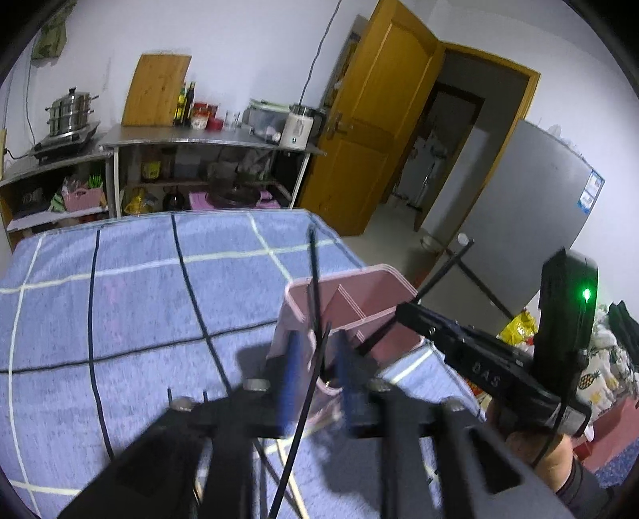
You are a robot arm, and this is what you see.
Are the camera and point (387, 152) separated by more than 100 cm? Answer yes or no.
yes
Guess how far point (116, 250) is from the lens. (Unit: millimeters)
Around 319 mm.
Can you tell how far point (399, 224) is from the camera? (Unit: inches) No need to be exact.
115 in or so.
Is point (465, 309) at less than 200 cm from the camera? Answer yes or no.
yes
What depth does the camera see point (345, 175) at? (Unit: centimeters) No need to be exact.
It's roughly 163 cm from the lens.
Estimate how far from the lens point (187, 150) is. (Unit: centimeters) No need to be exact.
It's about 113 cm away.
